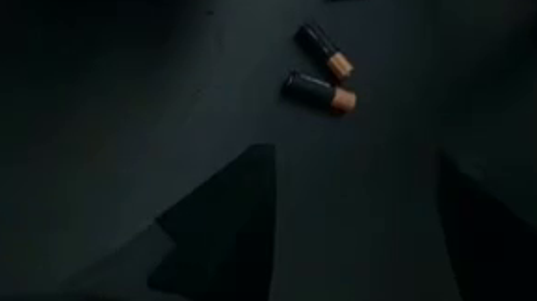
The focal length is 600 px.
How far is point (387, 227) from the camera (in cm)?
39.4
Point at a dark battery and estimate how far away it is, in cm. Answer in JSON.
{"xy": [305, 88], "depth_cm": 40.8}
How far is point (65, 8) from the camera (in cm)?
36.9
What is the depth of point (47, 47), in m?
0.351
